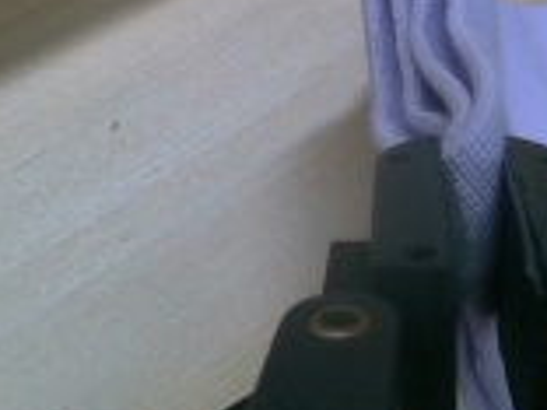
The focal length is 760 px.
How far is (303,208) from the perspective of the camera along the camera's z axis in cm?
17.0

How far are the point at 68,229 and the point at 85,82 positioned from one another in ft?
0.10

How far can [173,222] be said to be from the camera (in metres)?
0.17

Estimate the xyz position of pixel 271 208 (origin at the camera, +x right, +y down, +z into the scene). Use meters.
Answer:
(0.000, 0.001, 0.169)

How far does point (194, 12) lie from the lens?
175 millimetres

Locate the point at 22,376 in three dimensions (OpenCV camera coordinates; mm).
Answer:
(-46, 32, 154)

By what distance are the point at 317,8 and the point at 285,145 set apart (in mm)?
36

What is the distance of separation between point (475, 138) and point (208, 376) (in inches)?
3.33

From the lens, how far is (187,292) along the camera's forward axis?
16.3cm

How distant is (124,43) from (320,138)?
4.8cm

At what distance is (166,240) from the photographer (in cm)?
16.4

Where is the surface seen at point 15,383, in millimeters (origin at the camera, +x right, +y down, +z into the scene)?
(-47, 33, 154)

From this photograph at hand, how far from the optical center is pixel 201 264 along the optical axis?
0.539 feet

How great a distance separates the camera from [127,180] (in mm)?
165

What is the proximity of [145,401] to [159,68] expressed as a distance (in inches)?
2.75

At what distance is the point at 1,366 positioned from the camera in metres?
0.15

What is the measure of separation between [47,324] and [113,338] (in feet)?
0.04

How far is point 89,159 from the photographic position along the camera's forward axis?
165mm
